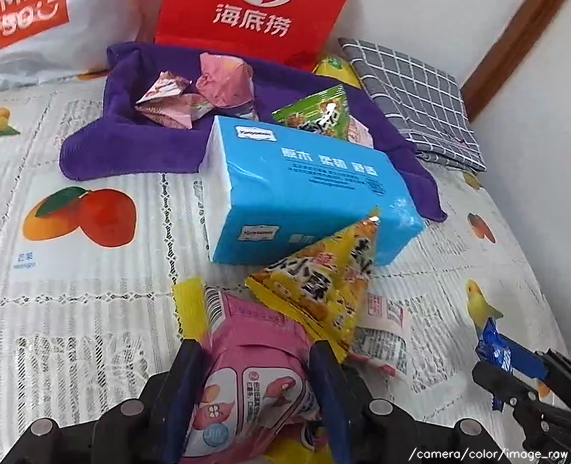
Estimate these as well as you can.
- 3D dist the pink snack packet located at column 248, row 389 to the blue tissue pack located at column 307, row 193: 4.8 inches.
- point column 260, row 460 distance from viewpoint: 5.1 inches.
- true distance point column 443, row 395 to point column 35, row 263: 11.9 inches.
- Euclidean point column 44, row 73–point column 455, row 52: 29.4 inches.
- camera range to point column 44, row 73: 9.9 inches.
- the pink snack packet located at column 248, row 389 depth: 3.5 inches.
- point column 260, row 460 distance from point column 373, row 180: 7.7 inches.
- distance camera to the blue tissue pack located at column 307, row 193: 7.2 inches.
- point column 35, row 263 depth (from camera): 5.7 inches.
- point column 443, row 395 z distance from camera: 7.8 inches.
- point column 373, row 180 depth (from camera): 8.7 inches.
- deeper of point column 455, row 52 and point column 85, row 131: Point column 455, row 52.
